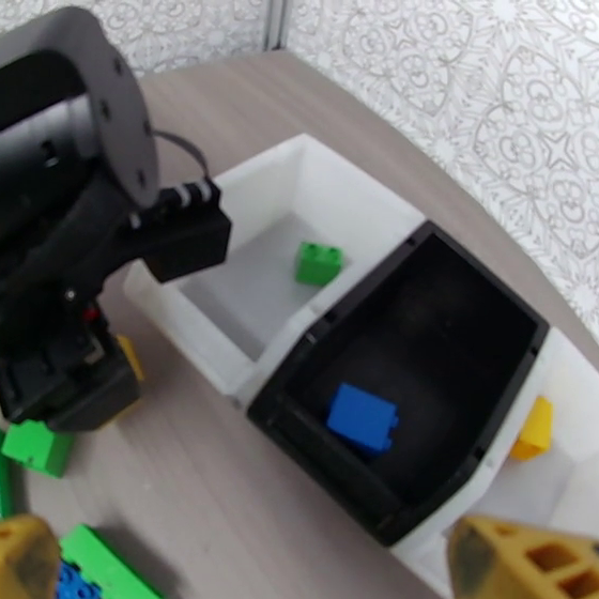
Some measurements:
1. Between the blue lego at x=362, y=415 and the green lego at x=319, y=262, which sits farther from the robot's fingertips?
green lego
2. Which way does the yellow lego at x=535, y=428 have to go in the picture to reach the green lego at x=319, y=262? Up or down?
up
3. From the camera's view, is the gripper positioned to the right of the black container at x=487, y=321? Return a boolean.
False
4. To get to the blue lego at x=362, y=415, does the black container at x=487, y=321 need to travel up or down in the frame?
down
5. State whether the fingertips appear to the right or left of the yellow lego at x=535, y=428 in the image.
left
